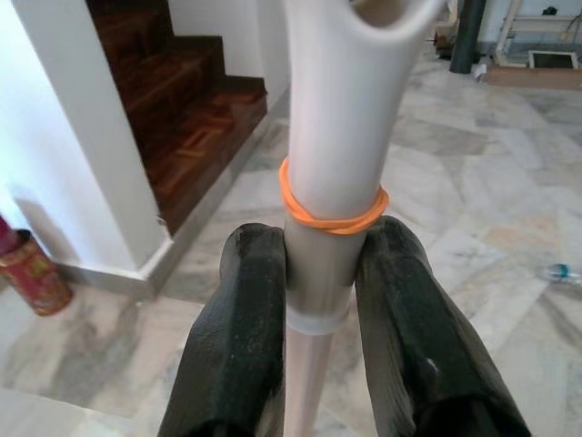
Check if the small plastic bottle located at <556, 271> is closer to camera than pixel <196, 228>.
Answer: Yes
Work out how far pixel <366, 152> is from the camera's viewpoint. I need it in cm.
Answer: 6.6
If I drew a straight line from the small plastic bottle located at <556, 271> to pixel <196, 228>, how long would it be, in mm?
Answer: 1028
